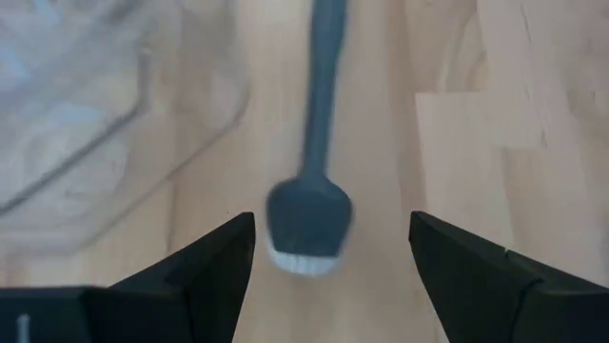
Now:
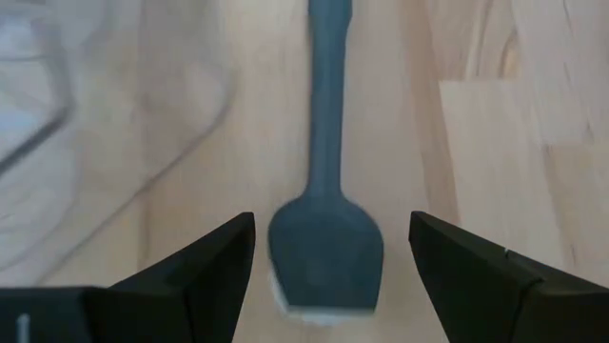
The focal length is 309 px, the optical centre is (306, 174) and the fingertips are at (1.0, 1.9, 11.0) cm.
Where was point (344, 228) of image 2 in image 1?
[326, 204]
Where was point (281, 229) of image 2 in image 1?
[277, 201]
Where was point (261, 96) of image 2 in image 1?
[269, 101]
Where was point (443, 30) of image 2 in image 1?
[422, 51]
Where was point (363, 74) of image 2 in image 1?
[352, 86]
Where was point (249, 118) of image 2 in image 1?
[259, 118]
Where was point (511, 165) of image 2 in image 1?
[473, 162]
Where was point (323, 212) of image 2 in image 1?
[310, 190]
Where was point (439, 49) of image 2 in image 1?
[417, 66]
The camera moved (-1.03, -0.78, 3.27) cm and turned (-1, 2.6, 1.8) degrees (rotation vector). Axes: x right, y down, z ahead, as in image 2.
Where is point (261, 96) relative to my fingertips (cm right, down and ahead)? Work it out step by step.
In image 1: (269, 101)
Lens distortion: small
Corrected for the turn = (269, 101) rotated by (1, -2.6, -1.8) degrees = (252, 96)
Shift in x = 252 - 261 = -9 px, too small to triangulate
Depth ≈ 14.1 cm
Right of the camera = (x - centre x) × depth / focal length = (261 - 306) × 14.1 / 309 = -2.1 cm
Down from the camera = (y - centre y) × depth / focal length = (96 - 174) × 14.1 / 309 = -3.6 cm
From the fingertips = (right, down, depth) - fingertips = (-2.1, -3.6, 14.1) - (1.0, 1.9, 11.0) = (-3.1, -5.5, 3.1) cm
Is that point where the fingertips would close? no
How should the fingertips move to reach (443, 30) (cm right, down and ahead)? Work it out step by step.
In image 1: (422, 51)
Lens distortion: small
Corrected for the turn = (422, 51) rotated by (1, -2.6, -1.8) degrees = (403, 43)
Shift in x = 403 - 443 = -40 px
Pixels from centre = 403 - 306 = 97 px
Depth = (focal length × move right - pixels from centre × move ahead) / shift = (309 × (-1.03) - 97 × 3.27) / (-40) = (-318.27 - 317.19) / (-40) = -635.46 / (-40) = 15.9 cm
Right of the camera = (x - centre x) × depth / focal length = (443 - 306) × 15.9 / 309 = 7.0 cm
Down from the camera = (y - centre y) × depth / focal length = (30 - 174) × 15.9 / 309 = -7.4 cm
From the fingertips = (right, down, depth) - fingertips = (7.0, -7.4, 15.9) - (1.0, 1.9, 11.0) = (6.0, -9.3, 4.9) cm
Is that point where the fingertips would close? no
